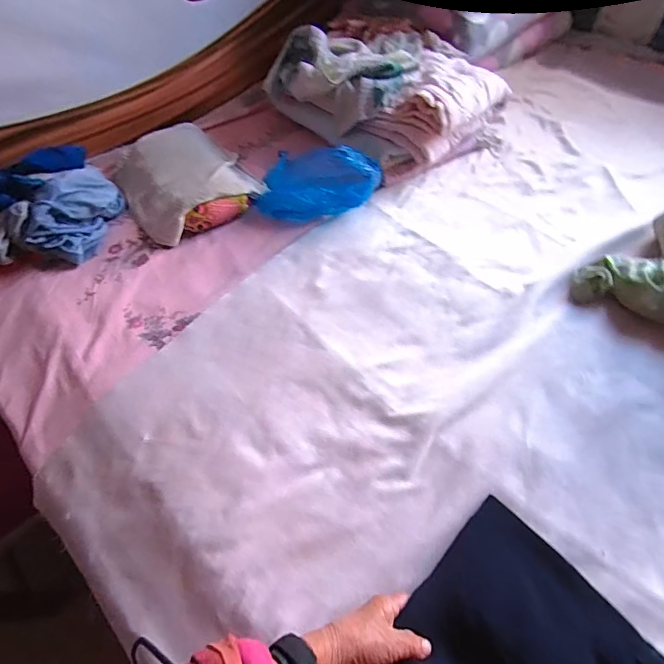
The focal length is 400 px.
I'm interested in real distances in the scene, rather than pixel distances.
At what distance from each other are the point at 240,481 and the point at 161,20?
1072 millimetres

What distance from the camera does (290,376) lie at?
0.639 m

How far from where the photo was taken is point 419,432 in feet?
1.908

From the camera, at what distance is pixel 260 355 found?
658 millimetres

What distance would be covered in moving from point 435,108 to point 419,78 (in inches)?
5.25

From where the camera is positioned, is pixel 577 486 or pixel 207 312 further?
pixel 207 312

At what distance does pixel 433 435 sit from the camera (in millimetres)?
582

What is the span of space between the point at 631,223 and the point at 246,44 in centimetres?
105.6

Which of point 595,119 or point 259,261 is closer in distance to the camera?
point 259,261

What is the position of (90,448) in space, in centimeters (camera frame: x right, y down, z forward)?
(-35.3, 17.1, 58.3)

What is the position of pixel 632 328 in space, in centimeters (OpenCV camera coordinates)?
(52.6, -0.7, 69.7)

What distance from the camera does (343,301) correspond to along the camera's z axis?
28.75 inches

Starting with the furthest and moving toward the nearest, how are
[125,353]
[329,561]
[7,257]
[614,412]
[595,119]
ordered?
[595,119] → [7,257] → [125,353] → [614,412] → [329,561]

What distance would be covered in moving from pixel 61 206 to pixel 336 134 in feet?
2.045

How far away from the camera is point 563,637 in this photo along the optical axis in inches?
16.54

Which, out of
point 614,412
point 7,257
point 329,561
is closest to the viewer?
point 329,561

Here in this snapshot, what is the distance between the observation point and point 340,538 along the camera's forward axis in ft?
1.699

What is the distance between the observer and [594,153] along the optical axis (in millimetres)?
1004

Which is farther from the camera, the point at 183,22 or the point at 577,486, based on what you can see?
the point at 183,22

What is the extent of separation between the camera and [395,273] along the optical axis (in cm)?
77.5

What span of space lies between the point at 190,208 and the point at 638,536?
2.910 feet

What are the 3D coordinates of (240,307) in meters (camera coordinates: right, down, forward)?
(-0.165, -0.044, 0.721)

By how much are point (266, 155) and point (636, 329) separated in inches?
36.86
